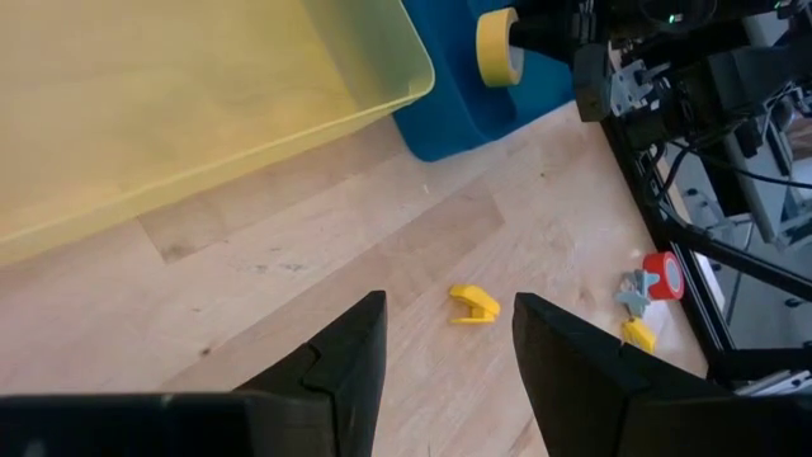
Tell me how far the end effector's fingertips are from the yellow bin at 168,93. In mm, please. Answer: 196 mm
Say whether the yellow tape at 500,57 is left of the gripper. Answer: No
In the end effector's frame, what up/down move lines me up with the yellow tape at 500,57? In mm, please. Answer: Up: 76 mm
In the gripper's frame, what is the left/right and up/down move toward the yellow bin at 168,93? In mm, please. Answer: Left: 138 mm, up: 51 mm
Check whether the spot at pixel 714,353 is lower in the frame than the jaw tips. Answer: Yes
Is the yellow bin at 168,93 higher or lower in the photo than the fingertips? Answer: Higher
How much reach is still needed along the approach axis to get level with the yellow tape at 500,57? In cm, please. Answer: 27.4 cm
